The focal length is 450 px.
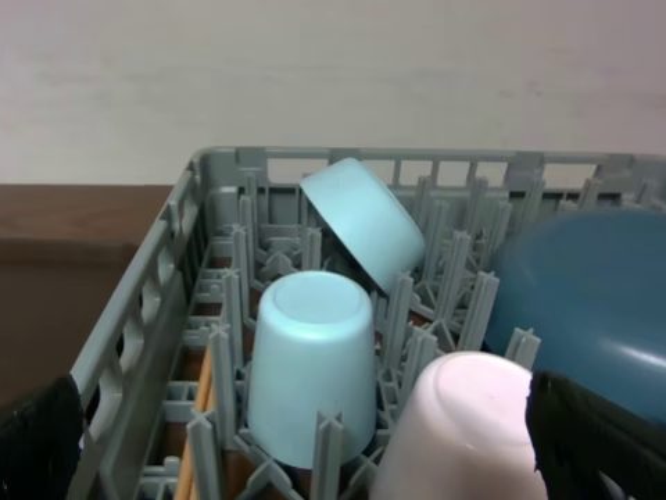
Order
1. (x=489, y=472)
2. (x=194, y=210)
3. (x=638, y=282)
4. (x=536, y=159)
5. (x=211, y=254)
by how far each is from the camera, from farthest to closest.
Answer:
1. (x=536, y=159)
2. (x=211, y=254)
3. (x=194, y=210)
4. (x=638, y=282)
5. (x=489, y=472)

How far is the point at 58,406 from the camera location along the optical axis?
83mm

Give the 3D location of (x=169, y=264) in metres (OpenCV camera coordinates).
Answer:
(-0.117, 0.010, 0.314)

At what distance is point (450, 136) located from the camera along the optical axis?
1.951 feet

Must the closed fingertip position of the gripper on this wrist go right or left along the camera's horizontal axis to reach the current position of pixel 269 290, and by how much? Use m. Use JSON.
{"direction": "left", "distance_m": 0.024}

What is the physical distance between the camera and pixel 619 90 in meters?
0.584

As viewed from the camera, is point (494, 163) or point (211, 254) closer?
point (211, 254)

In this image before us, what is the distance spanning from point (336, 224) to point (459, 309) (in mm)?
137

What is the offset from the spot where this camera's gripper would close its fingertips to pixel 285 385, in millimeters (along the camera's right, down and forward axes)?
(-15, 31, 121)

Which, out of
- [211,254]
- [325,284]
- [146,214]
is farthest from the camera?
[146,214]

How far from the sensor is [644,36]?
1.821ft

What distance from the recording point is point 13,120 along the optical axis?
0.534 meters

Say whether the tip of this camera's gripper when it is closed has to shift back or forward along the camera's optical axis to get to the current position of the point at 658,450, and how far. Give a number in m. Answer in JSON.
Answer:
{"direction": "back", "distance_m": 0.025}

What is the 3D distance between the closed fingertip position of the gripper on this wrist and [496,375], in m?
0.119

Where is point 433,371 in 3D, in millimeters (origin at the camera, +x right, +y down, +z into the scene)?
(41, 50, 189)

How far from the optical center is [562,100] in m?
0.584

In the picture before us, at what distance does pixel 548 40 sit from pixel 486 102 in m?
0.093

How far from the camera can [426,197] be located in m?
0.455

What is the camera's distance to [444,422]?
0.171 meters

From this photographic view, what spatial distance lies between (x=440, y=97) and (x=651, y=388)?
16.73 inches

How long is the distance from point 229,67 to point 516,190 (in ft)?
1.156

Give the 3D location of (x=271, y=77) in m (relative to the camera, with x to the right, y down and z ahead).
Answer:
(-0.075, -0.209, 0.539)

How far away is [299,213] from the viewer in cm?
46.7

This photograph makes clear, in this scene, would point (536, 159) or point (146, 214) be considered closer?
point (536, 159)

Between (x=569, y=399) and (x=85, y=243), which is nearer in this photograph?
(x=569, y=399)

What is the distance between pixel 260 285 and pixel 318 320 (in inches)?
7.31

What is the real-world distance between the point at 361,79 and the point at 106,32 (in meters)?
0.305
